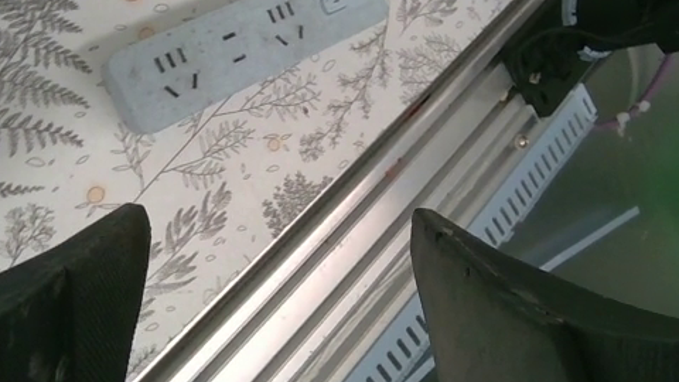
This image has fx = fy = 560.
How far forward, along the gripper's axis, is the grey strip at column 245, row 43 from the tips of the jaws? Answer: 15.1 centimeters.
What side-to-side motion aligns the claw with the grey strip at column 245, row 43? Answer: 1.8 centimeters to the left.
